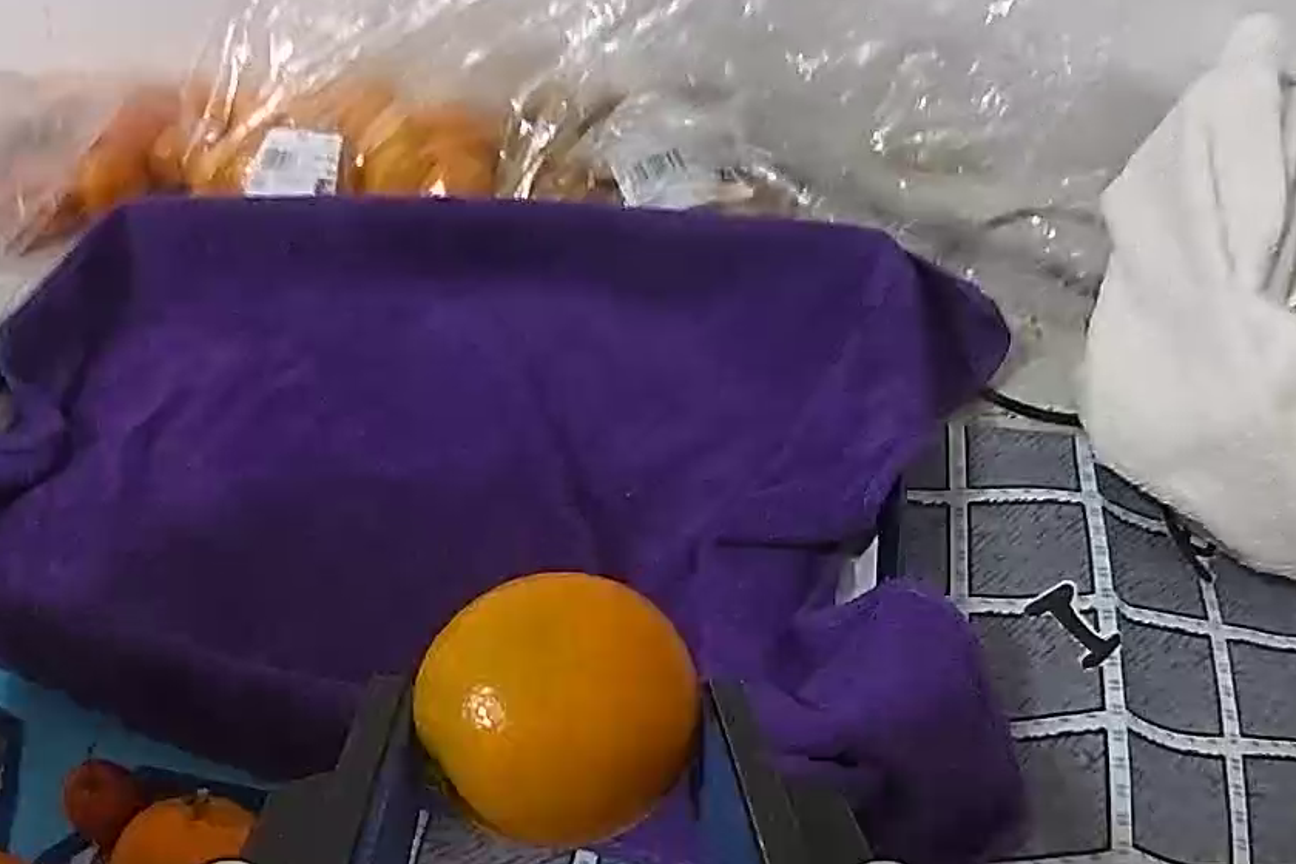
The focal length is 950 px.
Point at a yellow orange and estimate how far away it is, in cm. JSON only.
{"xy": [554, 707], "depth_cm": 10.3}
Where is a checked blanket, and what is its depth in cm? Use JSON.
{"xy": [1230, 804], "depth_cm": 18.6}
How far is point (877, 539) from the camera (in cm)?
24.3
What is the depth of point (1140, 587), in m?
0.238
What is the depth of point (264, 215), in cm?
36.9
